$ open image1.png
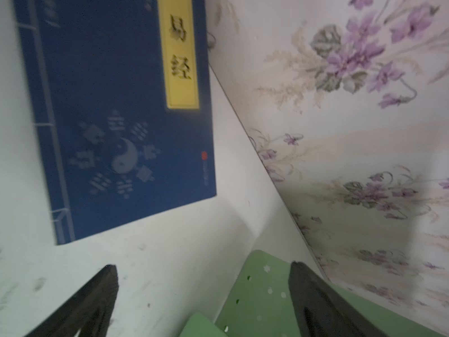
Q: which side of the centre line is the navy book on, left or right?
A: left
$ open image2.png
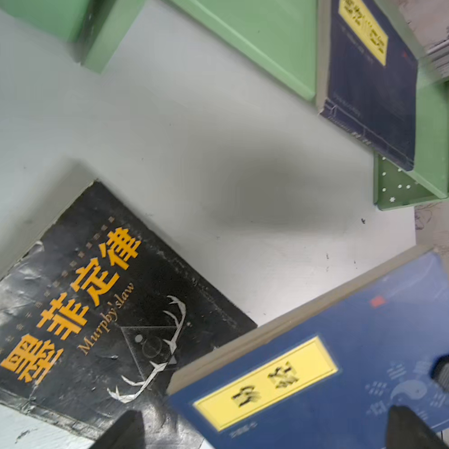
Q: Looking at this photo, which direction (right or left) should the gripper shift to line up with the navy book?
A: right
